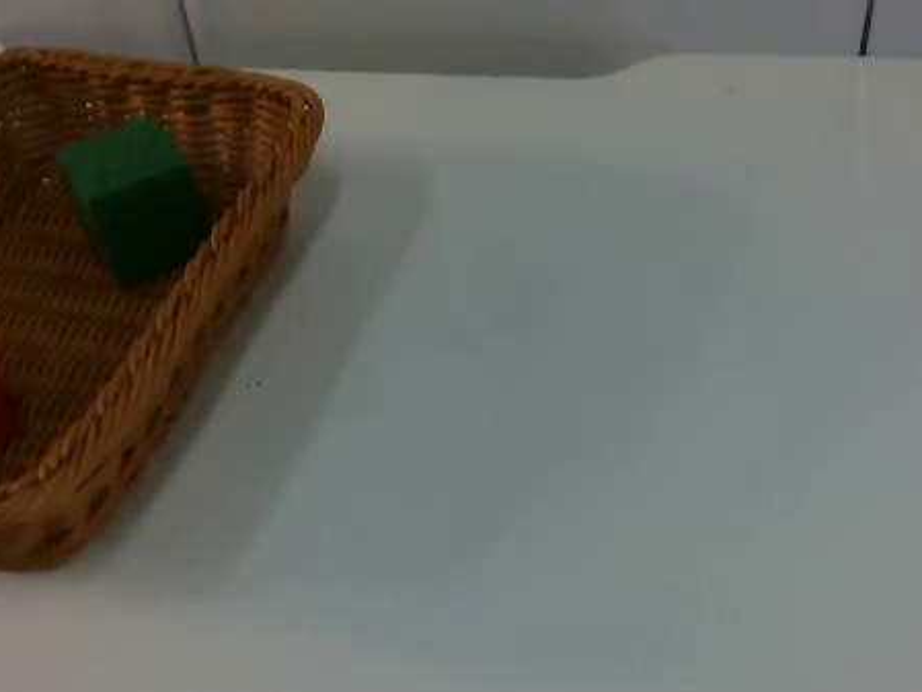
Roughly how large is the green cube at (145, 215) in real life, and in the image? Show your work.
Real span ≈ 6.8 cm
Edge pixels: (109, 129), (169, 270)
Apparent span = sqrt((169 - 109)^2 + (270 - 129)^2) = 153 px
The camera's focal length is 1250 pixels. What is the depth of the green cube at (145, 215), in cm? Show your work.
Depth = focal length * real span / apparent span = 1250 * 6.8 / 153 = 55.6 cm
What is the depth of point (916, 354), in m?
0.551
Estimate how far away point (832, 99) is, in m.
0.679
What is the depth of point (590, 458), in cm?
52.3
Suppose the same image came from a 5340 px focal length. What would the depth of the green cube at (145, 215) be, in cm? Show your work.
Depth = focal length * real span / apparent span = 5340 * 6.8 / 153 = 237.3 cm
